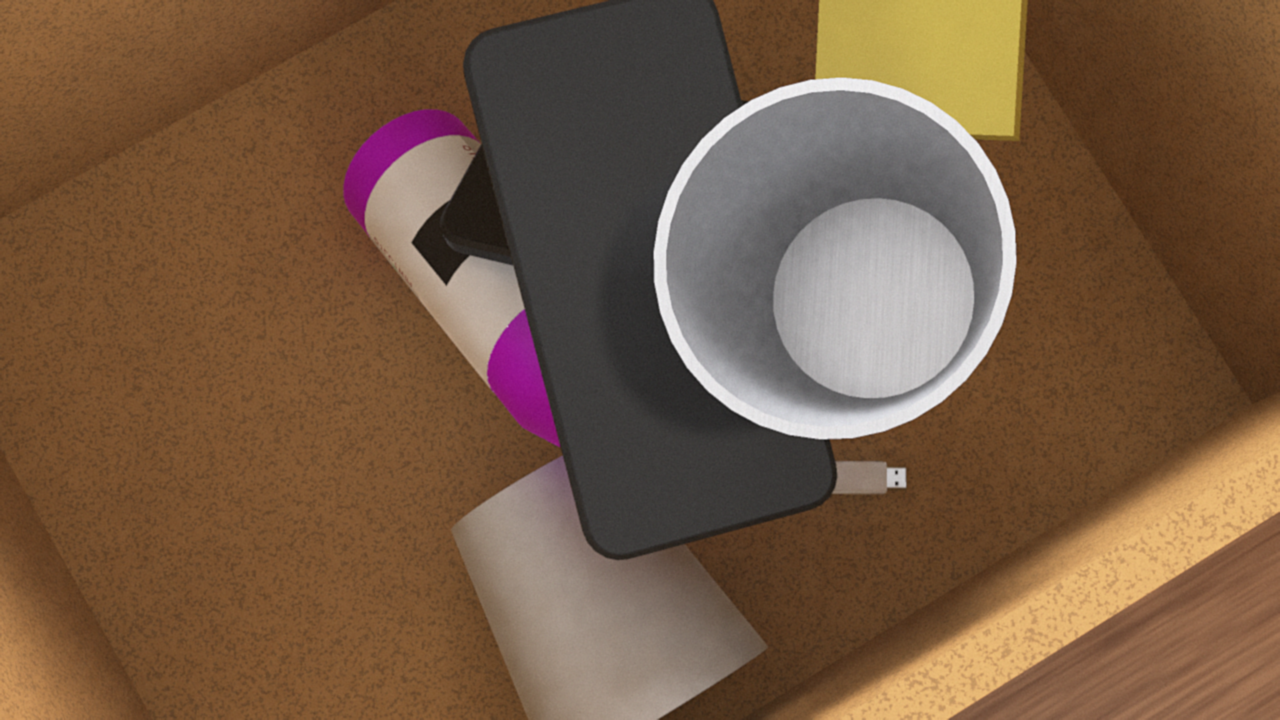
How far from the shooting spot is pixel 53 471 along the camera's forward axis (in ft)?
2.274

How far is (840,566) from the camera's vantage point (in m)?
0.700

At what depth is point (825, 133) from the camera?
0.531 metres

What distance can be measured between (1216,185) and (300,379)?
1.005ft

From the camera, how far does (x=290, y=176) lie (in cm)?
71.3

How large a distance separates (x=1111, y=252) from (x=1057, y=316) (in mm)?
30

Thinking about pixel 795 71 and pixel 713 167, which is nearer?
pixel 713 167

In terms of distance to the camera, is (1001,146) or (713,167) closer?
(713,167)

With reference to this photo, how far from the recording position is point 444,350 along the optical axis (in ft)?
2.316

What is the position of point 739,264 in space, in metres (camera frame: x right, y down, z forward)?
(0.027, -0.026, 0.556)

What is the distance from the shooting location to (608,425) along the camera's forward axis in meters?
0.589

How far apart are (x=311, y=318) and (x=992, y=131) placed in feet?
0.858

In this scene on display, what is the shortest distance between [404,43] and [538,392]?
0.551 feet

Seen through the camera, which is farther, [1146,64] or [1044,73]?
[1044,73]

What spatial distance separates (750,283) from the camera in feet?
1.852

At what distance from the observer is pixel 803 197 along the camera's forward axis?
565 mm

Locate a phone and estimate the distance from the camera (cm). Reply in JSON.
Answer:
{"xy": [587, 274], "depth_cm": 59.0}

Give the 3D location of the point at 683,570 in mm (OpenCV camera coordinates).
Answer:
(13, 65, 636)
